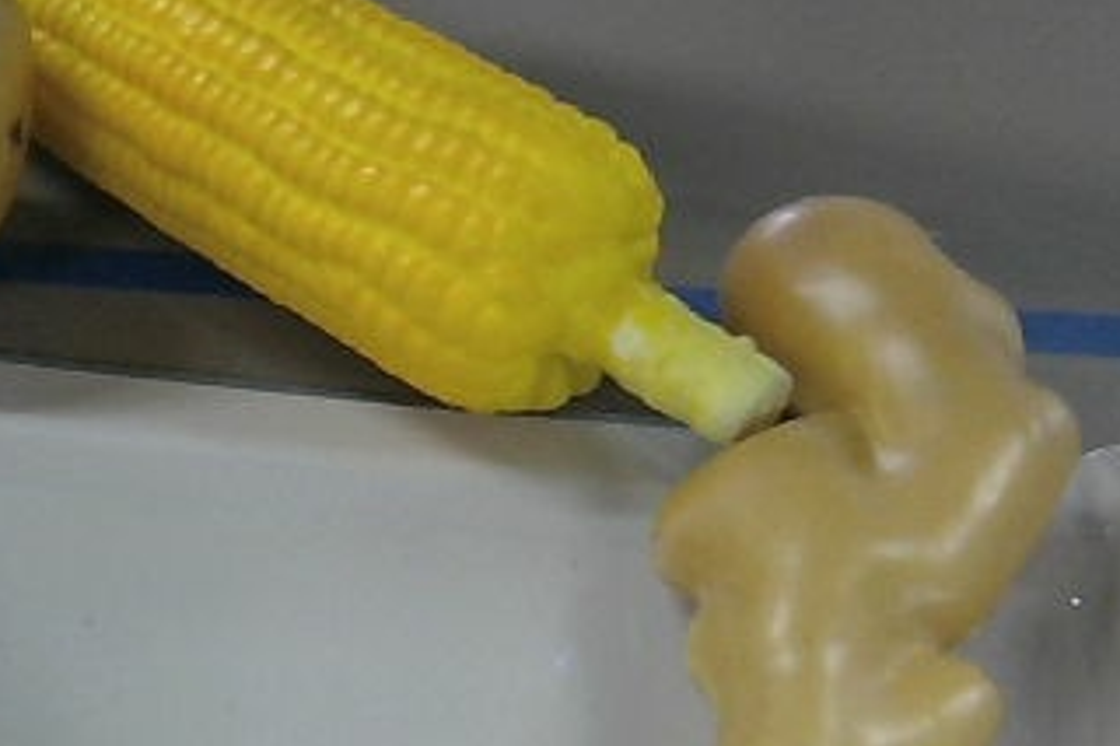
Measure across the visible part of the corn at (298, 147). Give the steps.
Actual size: about 4.8 cm
Opposite edges: (231, 270), (376, 6)
Size in pixels = sqrt((376 - 231)^2 + (270 - 6)^2) = 301 px
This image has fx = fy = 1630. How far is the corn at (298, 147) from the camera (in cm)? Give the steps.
Distance from the camera = focal length * actual size / size in pixels = 1630 * 4.8 / 301 = 26.0 cm
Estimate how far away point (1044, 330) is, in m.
0.28
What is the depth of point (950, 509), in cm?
22.1
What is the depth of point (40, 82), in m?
0.27
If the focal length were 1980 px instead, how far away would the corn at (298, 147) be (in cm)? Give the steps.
Distance from the camera = focal length * actual size / size in pixels = 1980 * 4.8 / 301 = 31.6 cm
